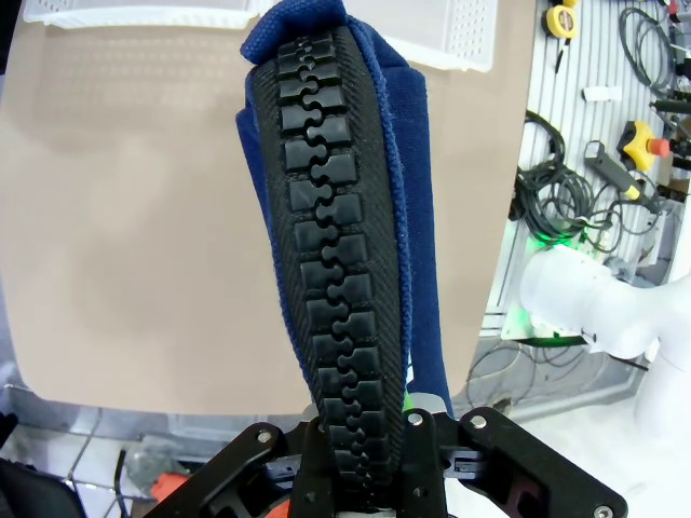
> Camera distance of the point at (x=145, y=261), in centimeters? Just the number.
36.0
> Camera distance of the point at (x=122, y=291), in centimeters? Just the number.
36.0
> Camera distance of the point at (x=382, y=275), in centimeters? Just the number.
7.4
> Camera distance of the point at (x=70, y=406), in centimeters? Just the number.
125.5
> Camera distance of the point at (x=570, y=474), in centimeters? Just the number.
7.8
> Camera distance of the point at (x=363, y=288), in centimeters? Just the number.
7.4
